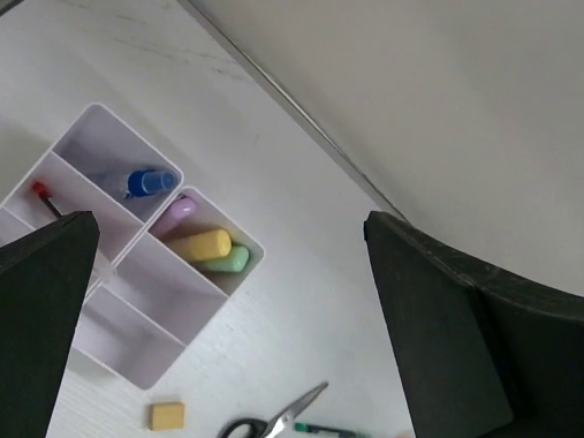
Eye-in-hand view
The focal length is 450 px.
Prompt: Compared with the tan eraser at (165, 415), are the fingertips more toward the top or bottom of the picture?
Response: The fingertips are nearer the top of the picture than the tan eraser at (165, 415).

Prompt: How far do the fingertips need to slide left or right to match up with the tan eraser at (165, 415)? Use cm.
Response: Roughly 8cm left.

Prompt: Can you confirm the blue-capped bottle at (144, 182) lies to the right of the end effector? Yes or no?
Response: No.

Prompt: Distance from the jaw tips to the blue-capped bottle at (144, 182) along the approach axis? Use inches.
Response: Still 6in.

